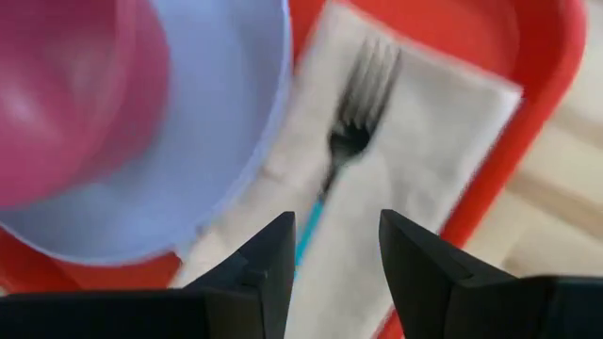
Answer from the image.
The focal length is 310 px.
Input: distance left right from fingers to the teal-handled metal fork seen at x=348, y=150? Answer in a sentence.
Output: That's 1.5 cm right.
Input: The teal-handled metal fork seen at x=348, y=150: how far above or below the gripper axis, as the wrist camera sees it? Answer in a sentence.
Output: Jog 0.3 cm up.
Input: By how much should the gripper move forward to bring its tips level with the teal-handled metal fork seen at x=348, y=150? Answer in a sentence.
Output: I'd say 8.0 cm.
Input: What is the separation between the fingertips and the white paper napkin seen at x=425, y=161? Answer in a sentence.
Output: It's 8.5 cm.
